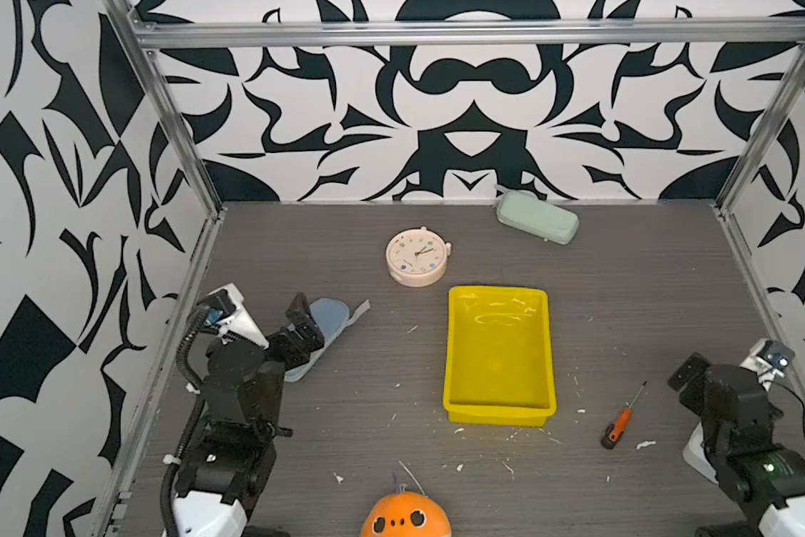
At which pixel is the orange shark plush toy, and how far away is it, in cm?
(406, 536), 71.6 cm
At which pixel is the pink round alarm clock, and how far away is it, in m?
(417, 257), 1.102 m
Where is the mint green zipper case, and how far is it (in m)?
(557, 224), 1.174 m
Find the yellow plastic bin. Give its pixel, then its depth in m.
(499, 360), 0.994 m
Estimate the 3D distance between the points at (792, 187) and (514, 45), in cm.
60.8
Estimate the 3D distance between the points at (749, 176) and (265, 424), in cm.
110.2
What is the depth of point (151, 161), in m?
1.044
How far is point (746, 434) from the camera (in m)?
0.614
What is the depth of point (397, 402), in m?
0.938
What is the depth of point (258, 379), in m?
0.575
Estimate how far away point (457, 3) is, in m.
0.935
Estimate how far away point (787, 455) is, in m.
0.590
